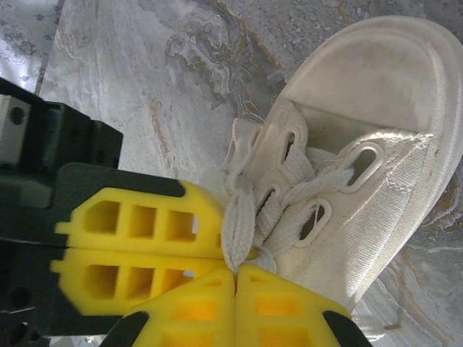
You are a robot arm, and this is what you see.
Lateral offset direction of the rounded toe cap at x=376, y=79 relative to the TCP: left or right? right
remaining gripper advance to the rounded toe cap at x=376, y=79? Report lengths in cm. 5.2
on the wrist cam picture how far up or down is the rounded toe cap at x=376, y=79 from where the fingers aim
Report lengths in cm. Positive means down. -5.8
